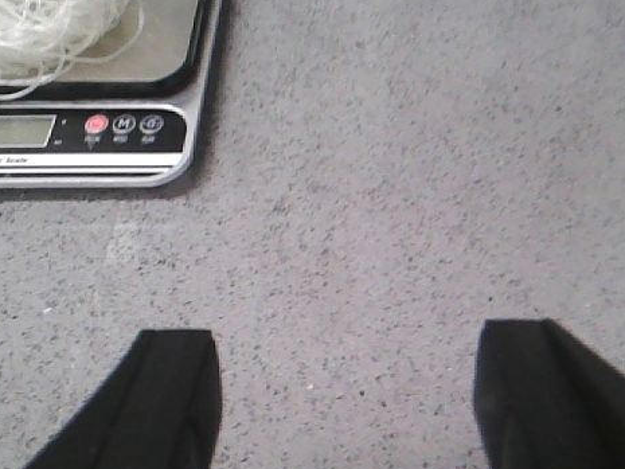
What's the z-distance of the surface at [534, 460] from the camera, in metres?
Maybe 0.081 metres.
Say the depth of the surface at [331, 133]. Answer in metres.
Depth: 0.371 metres.
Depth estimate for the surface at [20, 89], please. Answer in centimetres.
Somewhere near 36.2 centimetres.
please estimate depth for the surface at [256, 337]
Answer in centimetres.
Roughly 30.6 centimetres.
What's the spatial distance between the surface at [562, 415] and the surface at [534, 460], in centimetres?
About 0.9 centimetres apart.
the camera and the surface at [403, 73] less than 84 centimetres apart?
Yes
